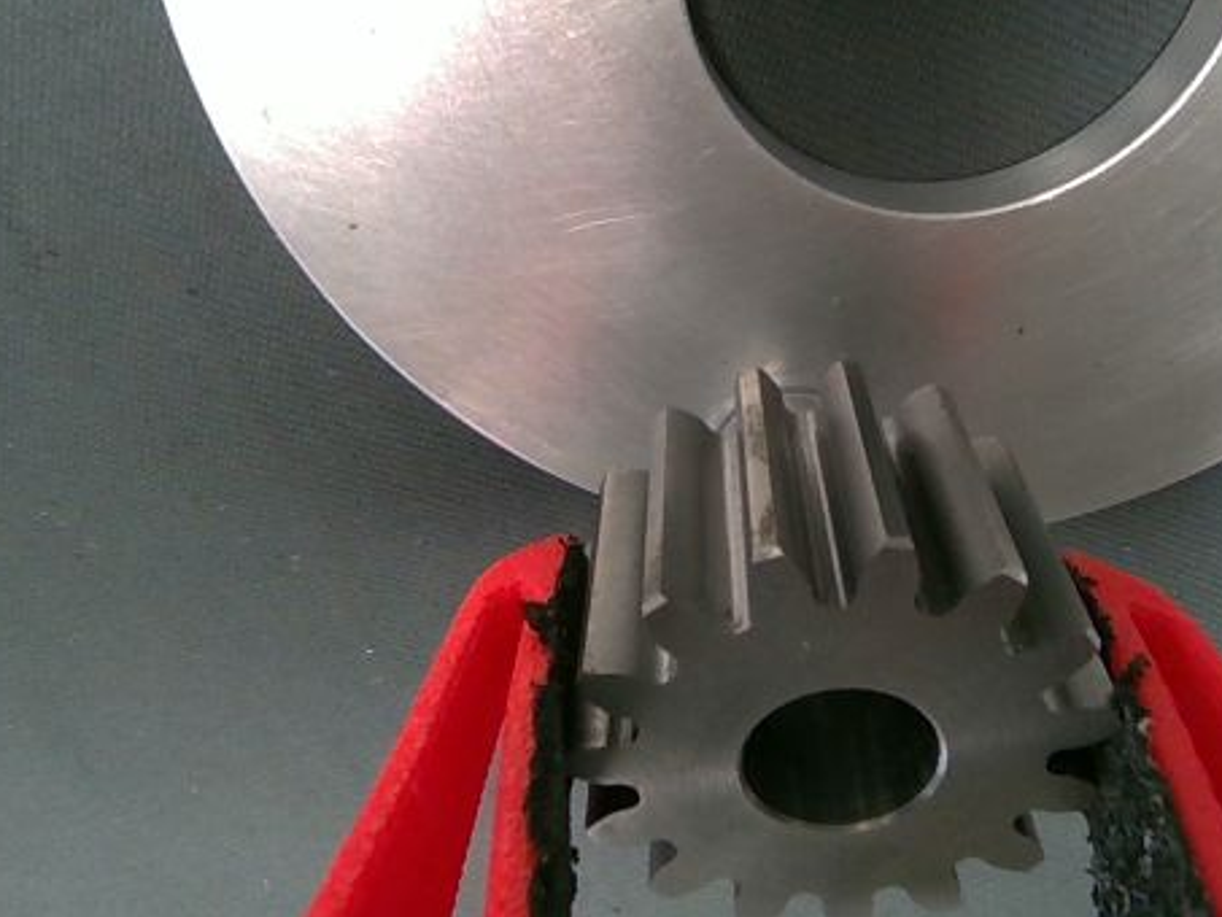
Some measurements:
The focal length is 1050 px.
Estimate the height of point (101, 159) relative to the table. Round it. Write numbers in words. zero centimetres
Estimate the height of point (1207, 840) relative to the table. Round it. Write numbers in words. six centimetres
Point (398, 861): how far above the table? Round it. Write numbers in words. six centimetres
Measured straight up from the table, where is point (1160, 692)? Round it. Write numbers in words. five centimetres
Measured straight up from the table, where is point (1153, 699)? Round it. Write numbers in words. five centimetres
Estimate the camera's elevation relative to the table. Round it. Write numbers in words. ten centimetres
